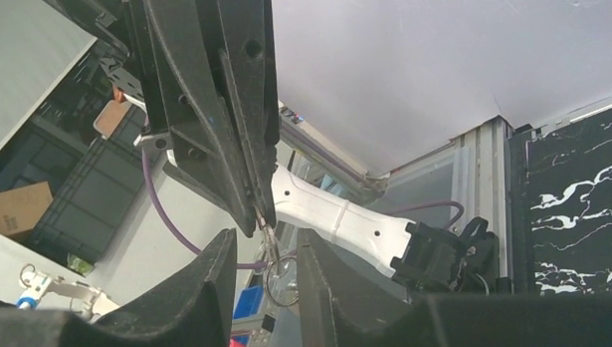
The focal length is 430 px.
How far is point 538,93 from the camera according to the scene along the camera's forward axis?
69.3 centimetres

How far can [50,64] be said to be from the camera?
2.78 m

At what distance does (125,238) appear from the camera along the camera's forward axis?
7.349 ft

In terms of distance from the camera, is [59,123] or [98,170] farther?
[59,123]

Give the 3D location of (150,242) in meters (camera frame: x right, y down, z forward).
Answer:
(-0.858, 0.382, 2.315)

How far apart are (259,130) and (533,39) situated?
575mm

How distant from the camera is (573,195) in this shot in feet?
1.86

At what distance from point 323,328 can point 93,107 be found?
3169 millimetres

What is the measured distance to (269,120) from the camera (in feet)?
0.71

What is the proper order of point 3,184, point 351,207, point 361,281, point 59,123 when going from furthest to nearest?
point 59,123, point 3,184, point 351,207, point 361,281

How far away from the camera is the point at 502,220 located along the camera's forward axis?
2.061ft

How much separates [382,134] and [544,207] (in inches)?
12.81

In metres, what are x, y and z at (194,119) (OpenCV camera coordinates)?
(-0.057, -0.027, 0.215)

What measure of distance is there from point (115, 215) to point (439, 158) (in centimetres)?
192.0

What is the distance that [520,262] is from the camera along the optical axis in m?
0.57

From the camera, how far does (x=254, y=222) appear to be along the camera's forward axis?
17.9 centimetres

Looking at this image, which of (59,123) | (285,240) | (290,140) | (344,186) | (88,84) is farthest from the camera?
(88,84)

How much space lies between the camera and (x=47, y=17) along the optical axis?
2.87 m

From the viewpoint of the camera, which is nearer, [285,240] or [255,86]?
[255,86]

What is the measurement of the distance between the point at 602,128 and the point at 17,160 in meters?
2.87

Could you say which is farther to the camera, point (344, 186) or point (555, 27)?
point (344, 186)

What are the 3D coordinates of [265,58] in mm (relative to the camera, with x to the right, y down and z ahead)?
(-20, -54, 204)

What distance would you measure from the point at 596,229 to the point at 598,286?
0.232 feet
